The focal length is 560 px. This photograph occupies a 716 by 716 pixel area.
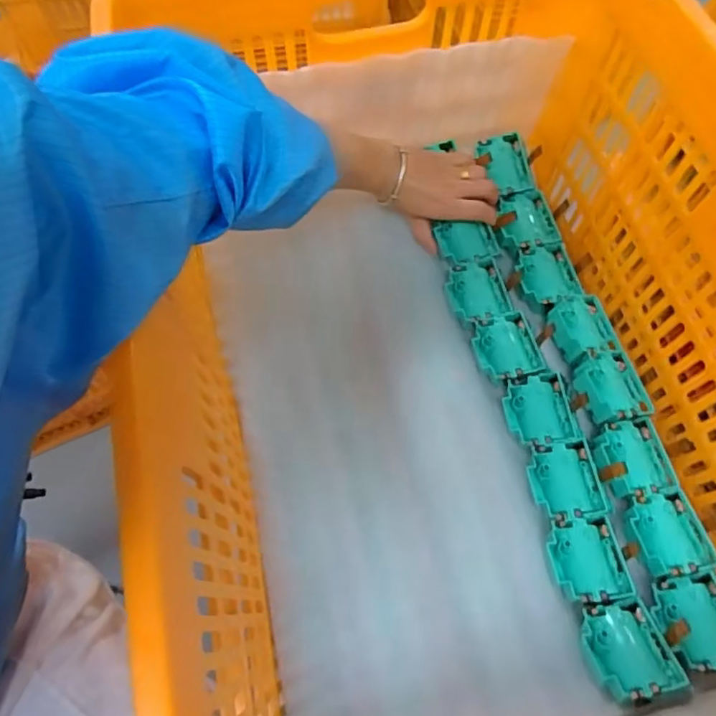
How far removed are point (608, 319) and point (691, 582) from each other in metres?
0.273

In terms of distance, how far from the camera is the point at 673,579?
51.1 centimetres

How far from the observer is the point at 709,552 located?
1.721ft

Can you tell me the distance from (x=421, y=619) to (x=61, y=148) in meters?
0.472

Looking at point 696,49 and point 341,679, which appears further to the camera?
point 341,679

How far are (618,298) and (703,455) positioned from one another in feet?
0.598

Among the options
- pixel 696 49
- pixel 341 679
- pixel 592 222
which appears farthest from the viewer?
pixel 592 222

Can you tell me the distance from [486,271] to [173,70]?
1.334ft

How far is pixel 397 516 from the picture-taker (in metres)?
0.562

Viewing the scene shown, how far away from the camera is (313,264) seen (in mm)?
609

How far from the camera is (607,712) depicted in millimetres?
461

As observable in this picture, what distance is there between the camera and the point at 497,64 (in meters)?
0.591

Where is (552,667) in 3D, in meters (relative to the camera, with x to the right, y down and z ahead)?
(0.165, 0.263, 0.479)

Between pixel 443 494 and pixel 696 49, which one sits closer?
pixel 696 49

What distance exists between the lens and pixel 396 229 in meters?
0.647

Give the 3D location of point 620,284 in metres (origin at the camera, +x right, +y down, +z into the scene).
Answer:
(0.281, -0.079, 0.602)

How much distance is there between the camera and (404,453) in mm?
581

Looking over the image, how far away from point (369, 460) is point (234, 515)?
0.543 ft

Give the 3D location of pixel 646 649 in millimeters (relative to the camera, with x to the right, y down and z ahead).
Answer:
(245, 248, 478)

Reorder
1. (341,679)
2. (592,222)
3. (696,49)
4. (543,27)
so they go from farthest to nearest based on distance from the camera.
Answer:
(592,222) → (543,27) → (341,679) → (696,49)

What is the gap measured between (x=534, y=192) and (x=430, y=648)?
518 millimetres

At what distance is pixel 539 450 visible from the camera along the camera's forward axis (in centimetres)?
56.9

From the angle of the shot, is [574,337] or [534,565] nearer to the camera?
[534,565]
